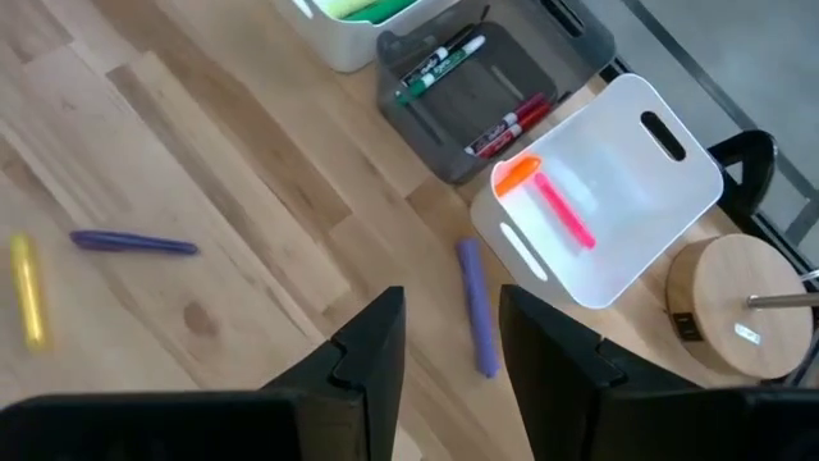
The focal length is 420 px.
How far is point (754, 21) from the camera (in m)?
1.859
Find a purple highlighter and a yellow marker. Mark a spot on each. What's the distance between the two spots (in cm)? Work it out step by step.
Purple highlighter: pixel (467, 247), depth ≈ 37.6 cm
Yellow marker: pixel (23, 255), depth ≈ 30.5 cm
Gap across the image ≈ 33.9 cm
Depth gap = 37.6 − 30.5 = 7.1 cm
Straight-line distance = √(gap across the image² + depth gap²) = √(33.9² + 7.1²) = 34.6 cm
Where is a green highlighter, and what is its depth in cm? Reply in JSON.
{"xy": [451, 63], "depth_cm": 41.8}
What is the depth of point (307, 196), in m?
0.369
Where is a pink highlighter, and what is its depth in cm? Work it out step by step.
Location: (564, 211)
Opposite edges: (534, 174), (591, 247)
Size in the image = √((591 − 534)² + (247 − 174)²) = 93 px
Real size ≈ 8.9 cm
Depth = focal length × real size ÷ size in the image = 420 × 8.9 ÷ 93 = 40.2 cm
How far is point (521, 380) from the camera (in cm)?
8.8
